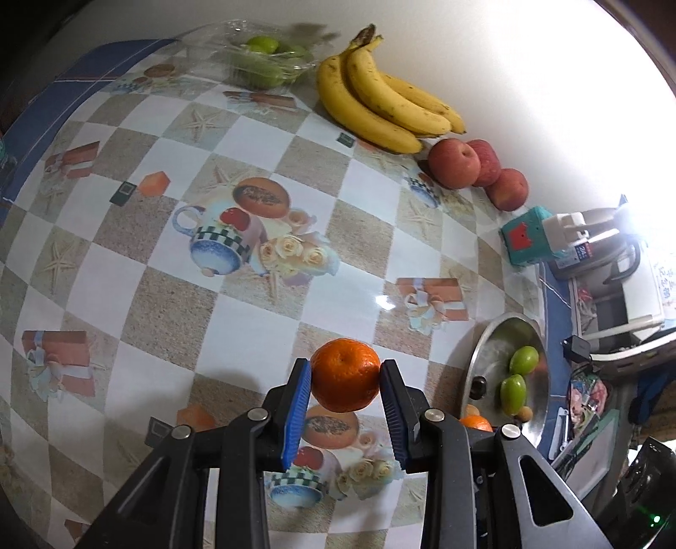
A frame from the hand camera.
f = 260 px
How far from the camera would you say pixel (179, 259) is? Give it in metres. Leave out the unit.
0.171

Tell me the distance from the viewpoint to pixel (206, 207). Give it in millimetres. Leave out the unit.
187

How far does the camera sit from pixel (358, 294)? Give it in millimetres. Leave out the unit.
227

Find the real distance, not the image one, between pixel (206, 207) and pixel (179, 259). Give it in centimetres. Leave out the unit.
4.9

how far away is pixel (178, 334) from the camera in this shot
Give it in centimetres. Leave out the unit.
16.1

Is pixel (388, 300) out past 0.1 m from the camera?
Yes.

